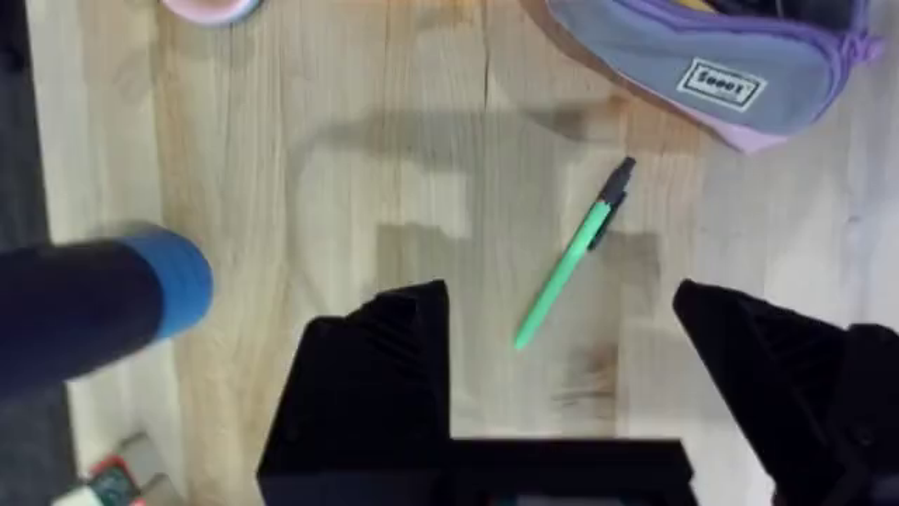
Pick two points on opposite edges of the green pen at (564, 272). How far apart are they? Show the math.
Real span: about 14.4 cm
Edge pixels: (519, 348), (634, 159)
Span in pixels = sqrt((634 - 519)^2 + (348 - 159)^2) = 221 px
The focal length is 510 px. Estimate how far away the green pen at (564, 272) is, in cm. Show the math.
Depth = focal length * real span / span in pixels = 510 * 14.4 / 221 = 33.2 cm
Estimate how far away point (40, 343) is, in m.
0.236
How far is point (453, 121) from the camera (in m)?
0.338
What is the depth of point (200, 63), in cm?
34.7
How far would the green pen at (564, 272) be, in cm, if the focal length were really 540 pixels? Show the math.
Depth = focal length * real span / span in pixels = 540 * 14.4 / 221 = 35.2 cm
